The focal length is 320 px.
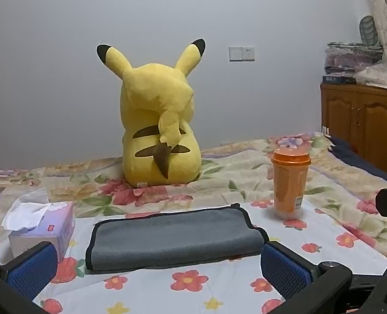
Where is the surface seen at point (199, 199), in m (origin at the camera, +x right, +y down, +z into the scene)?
(0.014, 0.107, 0.794)

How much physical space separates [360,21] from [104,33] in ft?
6.10

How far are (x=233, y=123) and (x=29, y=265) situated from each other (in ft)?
6.42

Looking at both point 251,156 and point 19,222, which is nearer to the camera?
point 19,222

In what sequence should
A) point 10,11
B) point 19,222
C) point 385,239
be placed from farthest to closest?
point 10,11
point 385,239
point 19,222

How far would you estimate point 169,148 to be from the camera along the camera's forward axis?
2.814ft

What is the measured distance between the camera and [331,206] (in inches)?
27.79

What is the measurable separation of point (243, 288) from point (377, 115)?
1546 millimetres

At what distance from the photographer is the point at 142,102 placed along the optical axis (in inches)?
33.54

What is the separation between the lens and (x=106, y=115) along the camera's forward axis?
1.83 m

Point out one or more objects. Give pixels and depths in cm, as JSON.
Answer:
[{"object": "white flowered cloth", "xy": [192, 294], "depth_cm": 40.7}, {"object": "grey towel", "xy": [173, 239], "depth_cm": 53.5}, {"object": "yellow plush toy", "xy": [159, 136], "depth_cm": 88.3}, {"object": "tissue box", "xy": [44, 226], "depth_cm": 48.5}, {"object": "orange cup", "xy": [290, 186], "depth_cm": 60.8}]

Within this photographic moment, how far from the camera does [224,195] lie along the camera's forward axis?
2.668 feet

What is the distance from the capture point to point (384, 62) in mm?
1694

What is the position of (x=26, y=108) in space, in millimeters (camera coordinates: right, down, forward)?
(-1001, -304, 1712)

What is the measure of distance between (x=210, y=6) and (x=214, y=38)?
8.24 inches

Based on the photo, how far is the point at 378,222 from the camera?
0.60 meters

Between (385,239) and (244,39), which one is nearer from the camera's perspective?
(385,239)

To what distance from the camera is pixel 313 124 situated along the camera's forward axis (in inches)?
84.13
